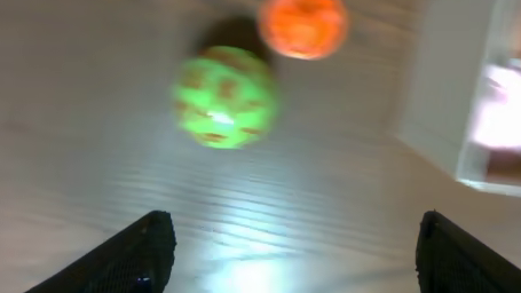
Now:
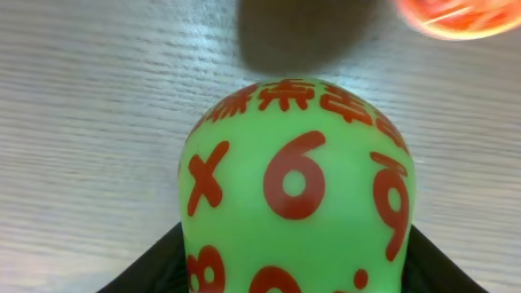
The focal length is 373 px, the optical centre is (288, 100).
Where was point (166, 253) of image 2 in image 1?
on the gripper
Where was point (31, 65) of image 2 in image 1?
[102, 74]
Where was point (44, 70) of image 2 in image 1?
[108, 77]
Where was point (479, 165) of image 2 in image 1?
[339, 144]
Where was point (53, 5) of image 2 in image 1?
[124, 43]
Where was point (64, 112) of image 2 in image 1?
[111, 103]
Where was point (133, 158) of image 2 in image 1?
[142, 136]
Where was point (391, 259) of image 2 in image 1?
moved
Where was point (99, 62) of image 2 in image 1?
[138, 74]
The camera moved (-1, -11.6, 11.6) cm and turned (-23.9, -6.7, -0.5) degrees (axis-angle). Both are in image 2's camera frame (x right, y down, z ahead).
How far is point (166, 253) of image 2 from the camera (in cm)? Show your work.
Match in image 1: it moves with the camera, so can't triangulate
Depth by eye ≈ 7.2 cm
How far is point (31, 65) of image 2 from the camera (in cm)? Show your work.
Match in image 1: (102, 74)
Lens distortion: small
Without the rotation = (102, 74) rotated by (23.9, 6.7, 0.5) degrees = (136, -93)
Disparity in y = -93 − 65 = -158 px
Pixels from centre = -93 − 100 = -193 px
Depth = (focal length × move down − pixels from centre × move ahead) ÷ disparity = (373 × (-11.6) − (-193) × 11.6) ÷ (-158) = (-4326.8 − (-2238.8)) ÷ (-158) = -2088 ÷ (-158) = 13.2 cm
